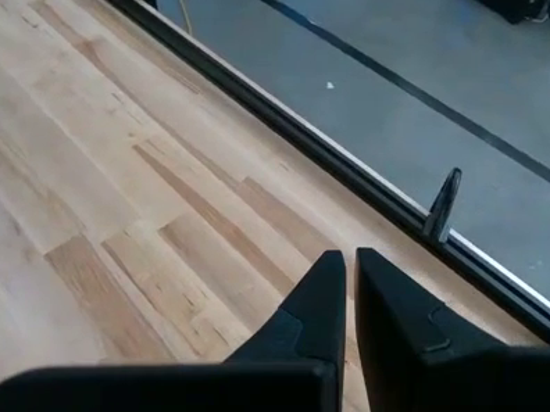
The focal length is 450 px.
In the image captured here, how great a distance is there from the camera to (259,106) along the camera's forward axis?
0.55 metres

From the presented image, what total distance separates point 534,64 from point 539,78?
0.11 meters

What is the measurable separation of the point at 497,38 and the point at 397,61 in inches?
26.49

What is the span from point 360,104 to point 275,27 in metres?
0.69

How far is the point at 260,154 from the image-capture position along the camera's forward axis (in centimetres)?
51.5

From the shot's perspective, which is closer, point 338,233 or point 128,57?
point 338,233

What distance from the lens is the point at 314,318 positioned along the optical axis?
0.232 feet

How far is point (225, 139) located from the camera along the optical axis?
526mm

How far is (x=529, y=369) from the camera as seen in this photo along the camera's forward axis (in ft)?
0.11

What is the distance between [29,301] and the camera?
39.4cm

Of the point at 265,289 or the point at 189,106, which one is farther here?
the point at 189,106

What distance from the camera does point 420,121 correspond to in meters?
1.88

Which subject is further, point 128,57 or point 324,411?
point 128,57

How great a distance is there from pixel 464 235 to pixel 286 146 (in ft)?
3.92

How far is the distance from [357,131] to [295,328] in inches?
71.24

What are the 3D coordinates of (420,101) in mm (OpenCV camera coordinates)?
(648, -463, 1961)

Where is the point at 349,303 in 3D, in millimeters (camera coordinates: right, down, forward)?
(65, 83, 388)

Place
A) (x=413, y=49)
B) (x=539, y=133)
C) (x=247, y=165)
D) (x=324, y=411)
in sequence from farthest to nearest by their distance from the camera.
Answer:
(x=413, y=49) → (x=539, y=133) → (x=247, y=165) → (x=324, y=411)

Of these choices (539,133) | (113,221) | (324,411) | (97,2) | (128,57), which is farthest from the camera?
(539,133)

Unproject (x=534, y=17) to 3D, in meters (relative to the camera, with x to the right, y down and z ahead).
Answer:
(1.500, -1.093, 2.478)

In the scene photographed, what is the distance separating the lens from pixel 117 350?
1.221 ft

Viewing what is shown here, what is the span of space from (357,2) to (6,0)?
217.9 cm

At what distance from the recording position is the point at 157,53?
2.032 feet
